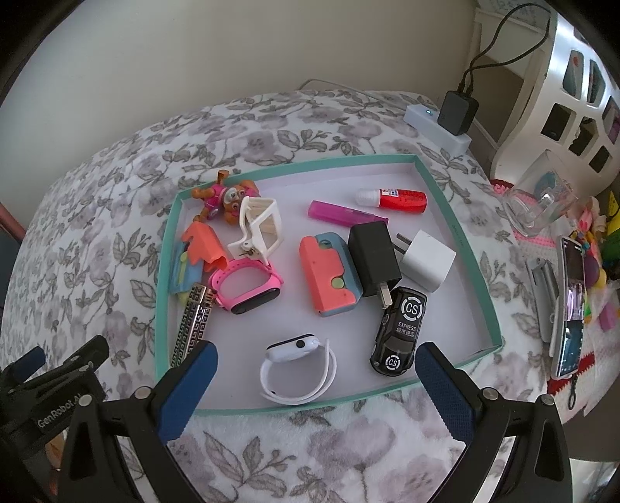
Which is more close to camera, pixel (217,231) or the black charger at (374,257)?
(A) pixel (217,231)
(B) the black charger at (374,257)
(B) the black charger at (374,257)
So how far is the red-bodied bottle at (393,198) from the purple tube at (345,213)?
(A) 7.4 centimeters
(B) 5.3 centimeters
(B) 5.3 centimeters
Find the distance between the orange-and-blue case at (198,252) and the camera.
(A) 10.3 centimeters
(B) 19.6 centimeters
(B) 19.6 centimeters
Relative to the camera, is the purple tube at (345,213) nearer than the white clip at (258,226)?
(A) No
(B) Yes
(A) No
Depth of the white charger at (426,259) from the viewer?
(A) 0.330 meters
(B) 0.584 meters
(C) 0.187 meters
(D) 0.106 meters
(C) 0.187 meters
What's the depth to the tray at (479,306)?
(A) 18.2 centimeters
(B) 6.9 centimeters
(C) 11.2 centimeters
(A) 18.2 centimeters
